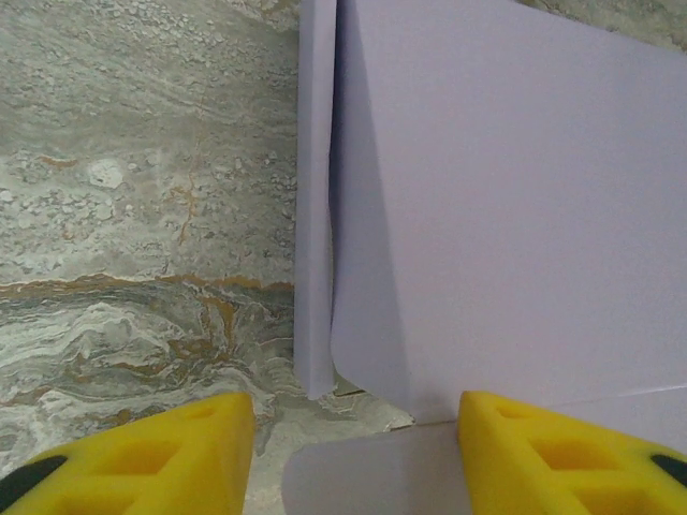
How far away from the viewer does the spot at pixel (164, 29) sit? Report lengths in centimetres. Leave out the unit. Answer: 15
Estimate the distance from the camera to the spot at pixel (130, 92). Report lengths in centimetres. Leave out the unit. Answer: 15
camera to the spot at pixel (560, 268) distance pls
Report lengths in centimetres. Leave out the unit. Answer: 13
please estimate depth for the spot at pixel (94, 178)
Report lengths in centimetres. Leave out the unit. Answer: 14
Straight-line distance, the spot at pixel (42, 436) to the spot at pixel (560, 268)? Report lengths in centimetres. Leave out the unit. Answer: 18
